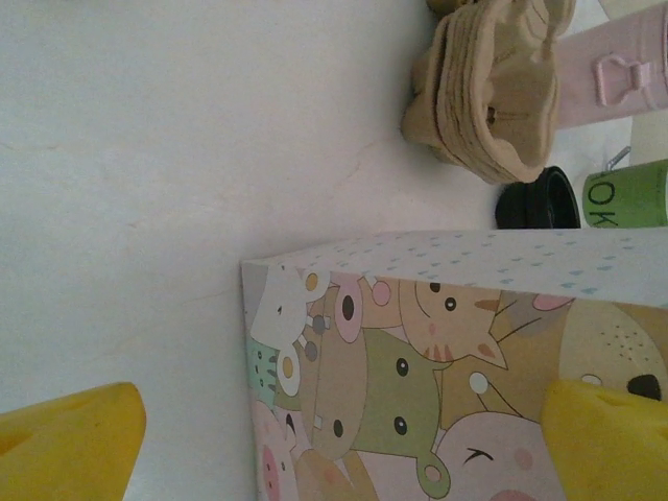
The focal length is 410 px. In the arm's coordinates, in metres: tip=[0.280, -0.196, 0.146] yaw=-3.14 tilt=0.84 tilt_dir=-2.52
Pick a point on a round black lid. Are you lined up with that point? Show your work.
Round black lid: pixel (539, 198)
Where the gripper would land if lowered vertically: (155, 328)
Error right in the image: about 0.298 m
Error up in the image: about 0.076 m
Image right, in the arm's axes = (cos(yaw), sin(yaw)) = (cos(-3.14), sin(-3.14)) = (-1.000, -0.002)
Image up, in the arm's axes = (-sin(yaw), cos(yaw)) = (0.002, -1.000)
Move = error right * image right + error up * image up = 0.298 * (-1.000, -0.002) + 0.076 * (0.002, -1.000) = (-0.298, -0.077) m
New position = tip + move = (0.280, -0.196) + (-0.298, -0.077) = (-0.018, -0.273) m
Distance to move = sqrt((-0.298)^2 + (-0.077)^2) = 0.308 m
Lined up (within 0.02 m)? 0.308 >= 0.02, so no
